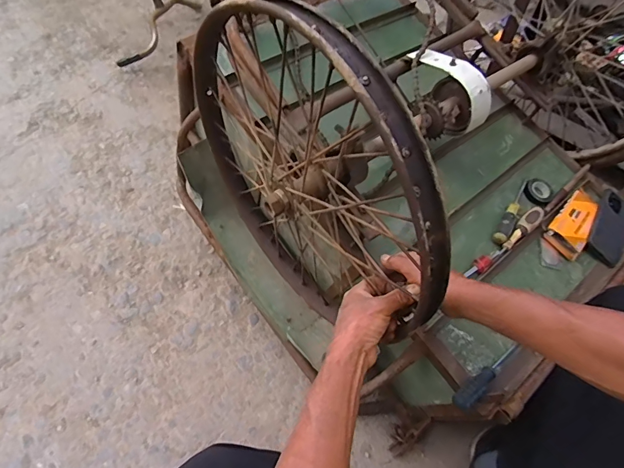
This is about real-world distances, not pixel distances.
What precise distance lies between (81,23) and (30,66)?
34.9 centimetres

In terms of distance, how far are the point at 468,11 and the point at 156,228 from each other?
0.980m

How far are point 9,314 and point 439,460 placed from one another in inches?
42.32

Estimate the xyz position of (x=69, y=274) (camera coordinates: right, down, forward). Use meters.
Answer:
(-0.639, 0.106, 1.056)

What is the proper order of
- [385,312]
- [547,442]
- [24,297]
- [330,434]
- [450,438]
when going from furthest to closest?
1. [24,297]
2. [450,438]
3. [547,442]
4. [385,312]
5. [330,434]

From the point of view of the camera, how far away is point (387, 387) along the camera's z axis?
2.956ft

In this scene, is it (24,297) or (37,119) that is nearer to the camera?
(24,297)

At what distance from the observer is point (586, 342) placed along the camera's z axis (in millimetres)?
424

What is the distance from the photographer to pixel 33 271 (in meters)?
1.056

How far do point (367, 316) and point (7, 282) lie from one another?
1019 mm

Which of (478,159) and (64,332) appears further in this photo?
(64,332)

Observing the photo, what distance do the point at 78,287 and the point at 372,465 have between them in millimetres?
833

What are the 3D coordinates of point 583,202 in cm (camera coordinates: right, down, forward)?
(59.3, -6.9, 87.4)

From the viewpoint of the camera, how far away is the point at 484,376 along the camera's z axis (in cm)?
66.4

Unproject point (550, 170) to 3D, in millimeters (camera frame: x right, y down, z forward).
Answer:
(555, -148, 932)

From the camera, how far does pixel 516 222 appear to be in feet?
2.625

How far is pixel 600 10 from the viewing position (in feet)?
3.444

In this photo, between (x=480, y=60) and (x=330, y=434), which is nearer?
(x=330, y=434)

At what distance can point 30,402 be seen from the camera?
2.884 feet

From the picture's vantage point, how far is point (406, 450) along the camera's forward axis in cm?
86.9

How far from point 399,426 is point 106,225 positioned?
37.03 inches

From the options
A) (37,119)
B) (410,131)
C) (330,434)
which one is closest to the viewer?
(410,131)

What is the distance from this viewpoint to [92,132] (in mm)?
1363
